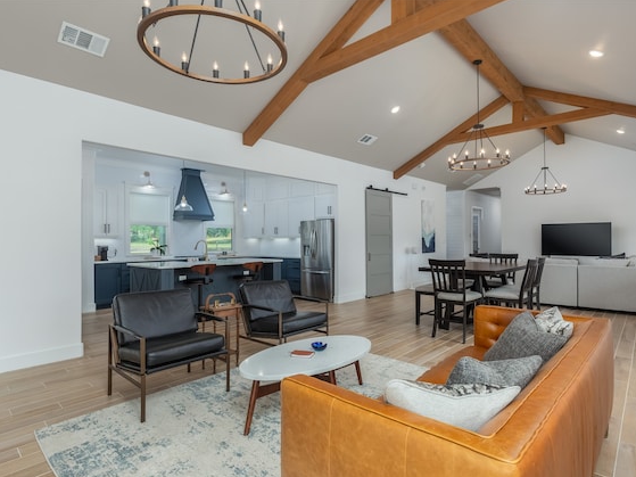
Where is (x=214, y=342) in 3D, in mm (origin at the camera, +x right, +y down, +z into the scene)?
(-815, 818, 2908)

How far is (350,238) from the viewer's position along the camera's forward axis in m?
7.27

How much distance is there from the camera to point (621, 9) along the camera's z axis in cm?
322

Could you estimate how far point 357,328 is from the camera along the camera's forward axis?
16.5ft

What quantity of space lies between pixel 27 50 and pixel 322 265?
16.9 feet

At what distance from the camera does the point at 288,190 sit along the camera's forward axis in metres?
8.34

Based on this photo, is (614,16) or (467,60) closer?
(614,16)

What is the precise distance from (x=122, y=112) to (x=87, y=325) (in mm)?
3096

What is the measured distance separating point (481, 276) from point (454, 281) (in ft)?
1.46

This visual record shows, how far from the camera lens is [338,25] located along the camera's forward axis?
13.6 feet

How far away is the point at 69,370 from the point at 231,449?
7.49ft

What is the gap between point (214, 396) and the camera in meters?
2.86

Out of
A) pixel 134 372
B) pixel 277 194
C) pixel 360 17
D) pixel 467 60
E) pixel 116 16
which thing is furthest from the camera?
pixel 277 194

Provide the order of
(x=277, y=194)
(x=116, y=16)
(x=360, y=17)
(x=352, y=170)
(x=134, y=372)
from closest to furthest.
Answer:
(x=134, y=372), (x=116, y=16), (x=360, y=17), (x=352, y=170), (x=277, y=194)

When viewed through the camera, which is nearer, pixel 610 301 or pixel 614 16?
pixel 614 16

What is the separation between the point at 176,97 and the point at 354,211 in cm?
396

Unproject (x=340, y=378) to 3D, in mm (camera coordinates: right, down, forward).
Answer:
(201, 1221, 3190)

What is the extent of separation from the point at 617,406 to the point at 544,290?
13.7 ft

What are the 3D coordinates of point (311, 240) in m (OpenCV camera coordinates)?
(-0.13, 0.05, 7.36)

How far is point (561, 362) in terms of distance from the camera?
1.40m

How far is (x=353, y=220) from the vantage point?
7304mm

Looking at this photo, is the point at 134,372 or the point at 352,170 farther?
the point at 352,170

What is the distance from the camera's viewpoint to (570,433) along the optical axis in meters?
1.10
